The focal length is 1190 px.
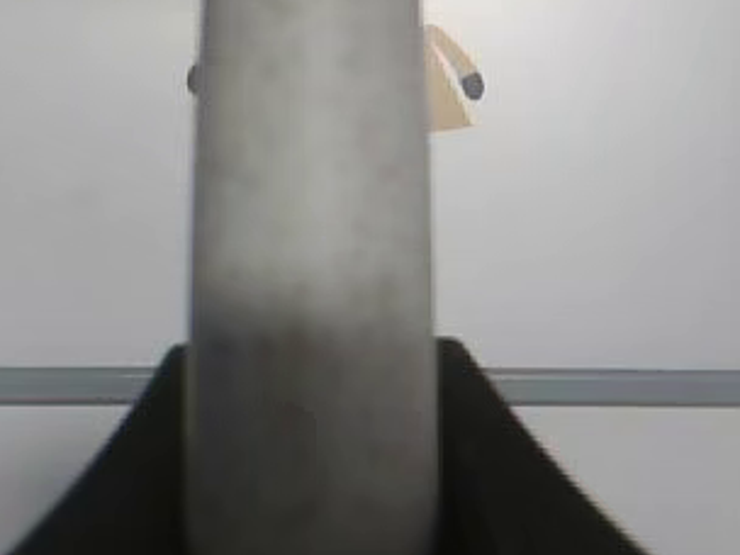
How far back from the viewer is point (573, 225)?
0.896 feet

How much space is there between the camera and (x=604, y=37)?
0.271 metres

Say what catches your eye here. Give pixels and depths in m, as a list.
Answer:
- pale handle [305, 147]: 0.089 m

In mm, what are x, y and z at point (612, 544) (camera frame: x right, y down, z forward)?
(17, 18, 85)

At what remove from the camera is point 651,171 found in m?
0.273

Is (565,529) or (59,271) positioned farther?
(59,271)

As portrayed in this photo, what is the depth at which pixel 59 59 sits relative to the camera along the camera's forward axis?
0.265 m

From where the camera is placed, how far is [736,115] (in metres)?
0.274

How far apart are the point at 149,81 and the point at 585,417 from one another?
5.01 inches

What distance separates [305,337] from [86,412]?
0.654 feet

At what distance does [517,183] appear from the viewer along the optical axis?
0.892 ft

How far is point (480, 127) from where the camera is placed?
27.1 centimetres

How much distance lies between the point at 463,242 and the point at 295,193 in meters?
0.185

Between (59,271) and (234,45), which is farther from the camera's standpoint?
(59,271)

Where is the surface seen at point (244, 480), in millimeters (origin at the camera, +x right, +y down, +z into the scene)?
(-9, 15, 90)

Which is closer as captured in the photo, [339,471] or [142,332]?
[339,471]

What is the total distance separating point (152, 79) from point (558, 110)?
9.3 centimetres

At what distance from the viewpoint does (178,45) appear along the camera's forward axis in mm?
266
